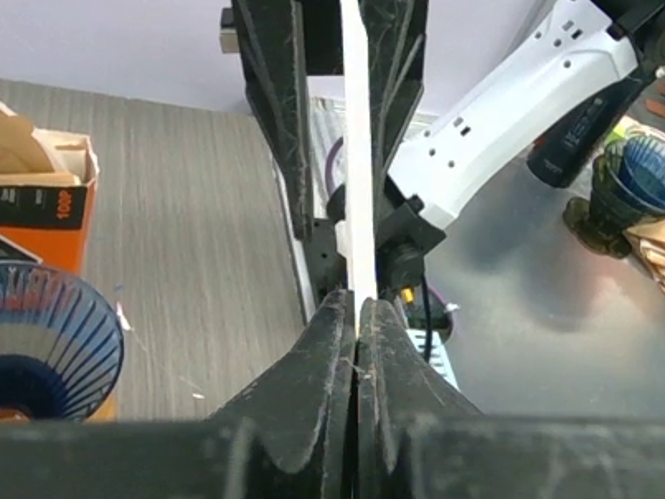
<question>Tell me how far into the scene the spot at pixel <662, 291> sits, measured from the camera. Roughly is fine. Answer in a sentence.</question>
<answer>The depth is 832 millimetres.</answer>
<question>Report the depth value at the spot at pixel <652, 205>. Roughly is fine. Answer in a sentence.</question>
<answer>I'd estimate 785 millimetres.</answer>
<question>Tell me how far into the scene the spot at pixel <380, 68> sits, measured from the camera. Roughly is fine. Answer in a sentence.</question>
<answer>That's 218 millimetres.</answer>
